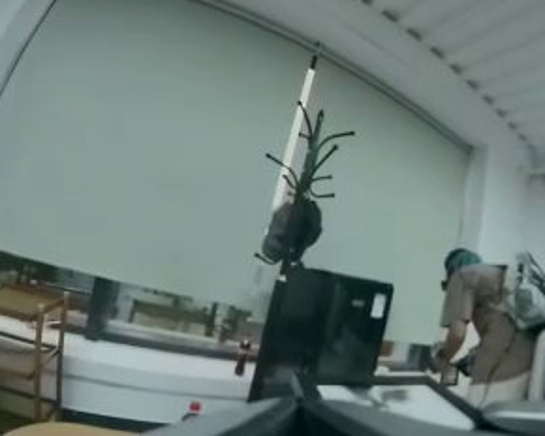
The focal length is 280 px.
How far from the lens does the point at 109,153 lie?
4.371 feet

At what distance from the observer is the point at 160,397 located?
3.721ft

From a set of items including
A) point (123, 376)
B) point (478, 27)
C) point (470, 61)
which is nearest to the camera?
point (123, 376)

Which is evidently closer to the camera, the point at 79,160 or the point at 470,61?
the point at 79,160

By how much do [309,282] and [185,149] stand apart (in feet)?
3.078

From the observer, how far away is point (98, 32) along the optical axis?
52.69 inches

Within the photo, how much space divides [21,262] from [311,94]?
6.405 feet

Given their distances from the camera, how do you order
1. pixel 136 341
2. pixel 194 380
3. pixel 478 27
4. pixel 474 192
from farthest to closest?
pixel 474 192 > pixel 478 27 > pixel 136 341 > pixel 194 380

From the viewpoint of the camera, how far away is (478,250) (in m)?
2.023

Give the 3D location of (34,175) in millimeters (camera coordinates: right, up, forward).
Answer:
(-1175, 242, 1186)

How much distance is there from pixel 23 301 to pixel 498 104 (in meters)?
3.396

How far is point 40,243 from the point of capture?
3.845 ft

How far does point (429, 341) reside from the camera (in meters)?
2.004

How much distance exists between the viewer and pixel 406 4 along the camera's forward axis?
1.584 meters

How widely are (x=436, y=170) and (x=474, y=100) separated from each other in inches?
27.43

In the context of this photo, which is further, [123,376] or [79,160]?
[79,160]

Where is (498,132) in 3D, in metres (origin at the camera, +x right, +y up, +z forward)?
(2.038, 0.841, 2.149)

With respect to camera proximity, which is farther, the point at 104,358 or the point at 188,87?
the point at 188,87

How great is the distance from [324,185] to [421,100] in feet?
3.888

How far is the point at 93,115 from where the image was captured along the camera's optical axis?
1312mm

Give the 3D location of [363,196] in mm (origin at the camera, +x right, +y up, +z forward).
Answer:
(604, 152, 1841)

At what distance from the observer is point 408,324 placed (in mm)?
1923

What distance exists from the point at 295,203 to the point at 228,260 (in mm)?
567
